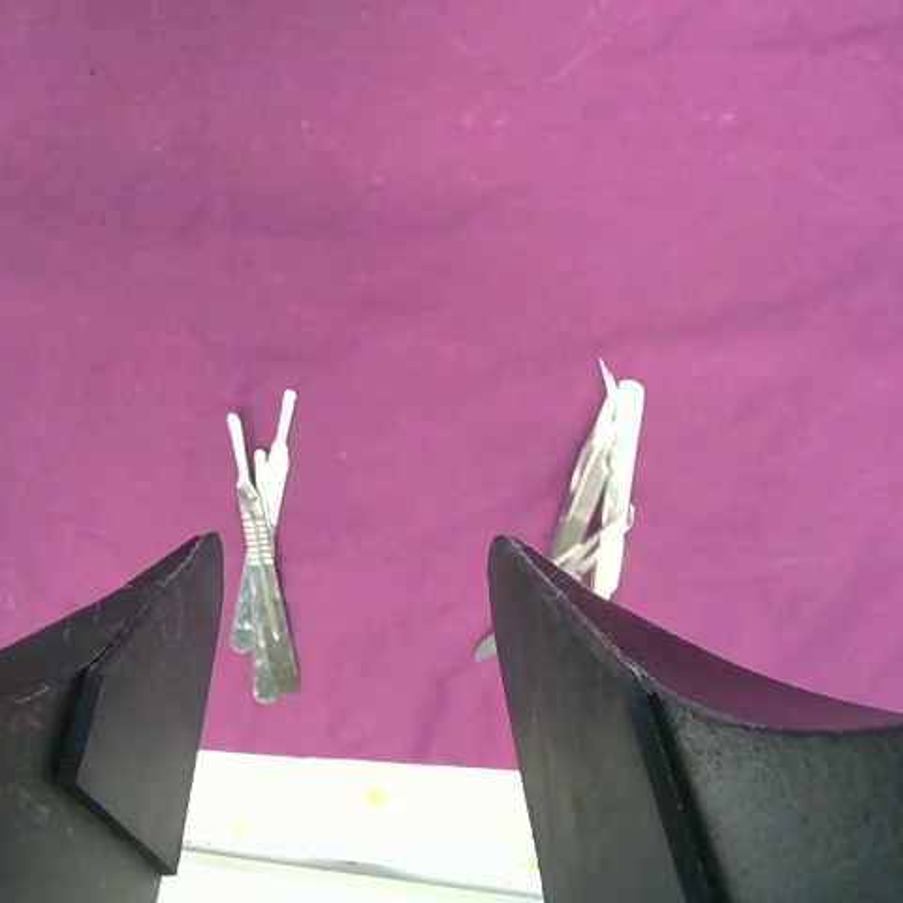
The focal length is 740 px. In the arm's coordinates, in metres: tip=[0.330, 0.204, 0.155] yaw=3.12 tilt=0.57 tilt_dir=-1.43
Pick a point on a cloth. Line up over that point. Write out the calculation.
Cloth: at (55, 234)
Where the gripper would land: (395, 396)
Gap right in the image ≈ -0.125 m
Gap up in the image ≈ 0.059 m
Image right, in the arm's axes = (cos(yaw), sin(yaw)) = (cos(3.12), sin(3.12)) = (-1.000, 0.022)
Image up, in the arm's axes = (-sin(yaw), cos(yaw)) = (-0.022, -1.000)
Move = gap right × image right + gap up × image up = -0.125 × (-1.000, 0.022) + 0.059 × (-0.022, -1.000) = (0.124, -0.062) m
Goal = tip + move = (0.330, 0.204) + (0.124, -0.062) = (0.454, 0.142) m
Length of the move = √(0.124² + (-0.062)²) = 0.139 m
Lined up to begin with (within 0.02 m)? 0.139 ≥ 0.02, so no
